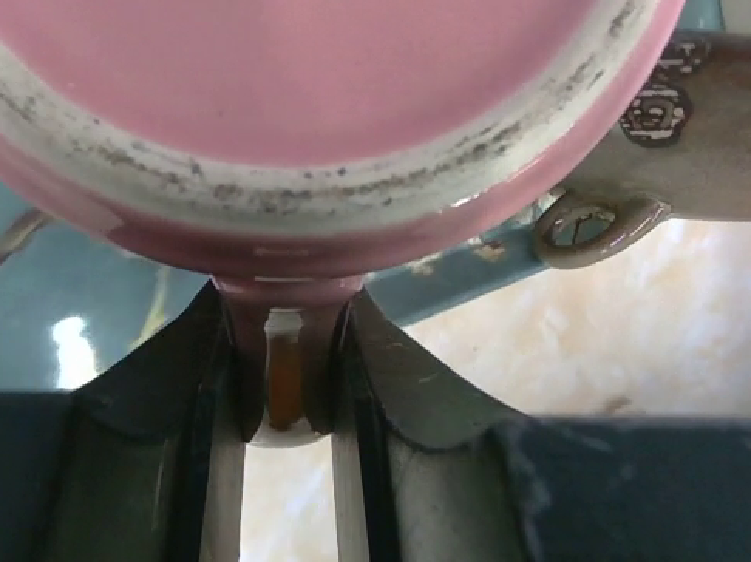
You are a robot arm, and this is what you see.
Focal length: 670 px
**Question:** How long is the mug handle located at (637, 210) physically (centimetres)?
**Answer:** About 3.6 centimetres.

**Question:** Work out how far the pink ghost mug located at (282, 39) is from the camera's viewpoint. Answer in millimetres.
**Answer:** About 74 millimetres.

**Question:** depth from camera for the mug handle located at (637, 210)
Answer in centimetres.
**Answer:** About 21.3 centimetres.

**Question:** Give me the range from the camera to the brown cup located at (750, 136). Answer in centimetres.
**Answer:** About 18.0 centimetres.

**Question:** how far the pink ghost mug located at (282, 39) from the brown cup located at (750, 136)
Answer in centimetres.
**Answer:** About 16.5 centimetres.

